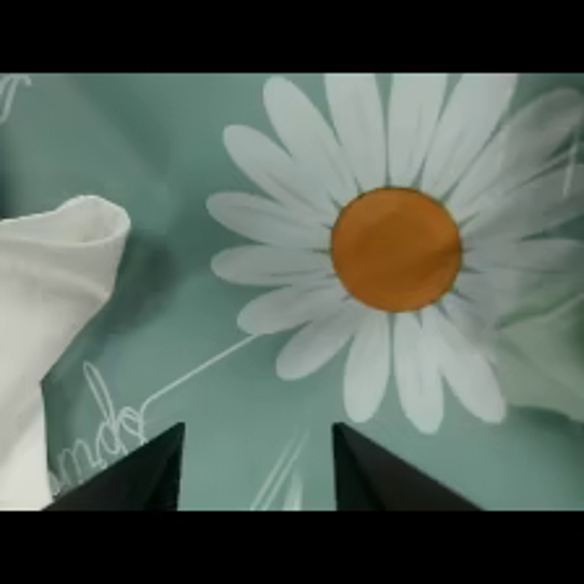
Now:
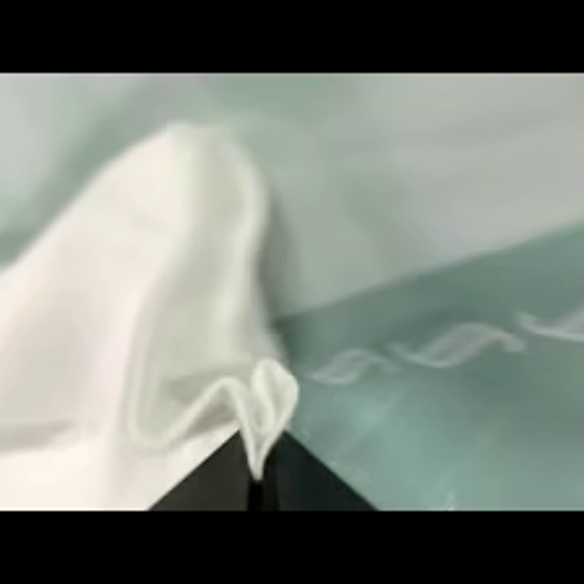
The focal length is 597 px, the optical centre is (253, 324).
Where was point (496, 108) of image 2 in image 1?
out of view
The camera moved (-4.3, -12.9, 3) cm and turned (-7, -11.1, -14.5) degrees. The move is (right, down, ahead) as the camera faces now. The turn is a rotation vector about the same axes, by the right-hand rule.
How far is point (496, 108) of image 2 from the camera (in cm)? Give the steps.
In image 1: out of view, so can't triangulate
Depth ≈ 13.3 cm
